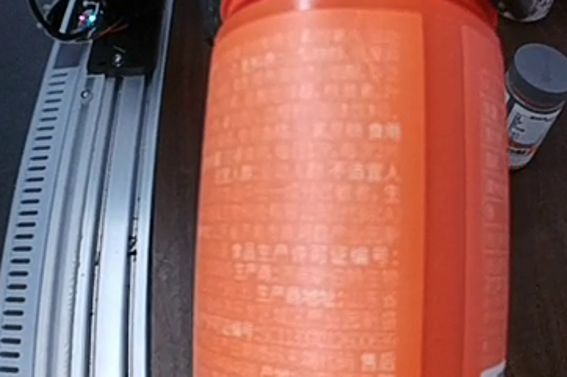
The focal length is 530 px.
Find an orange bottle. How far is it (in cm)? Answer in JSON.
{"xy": [354, 240], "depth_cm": 6.5}
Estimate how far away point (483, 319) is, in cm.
6.9
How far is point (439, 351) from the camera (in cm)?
6.3
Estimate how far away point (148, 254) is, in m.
0.38
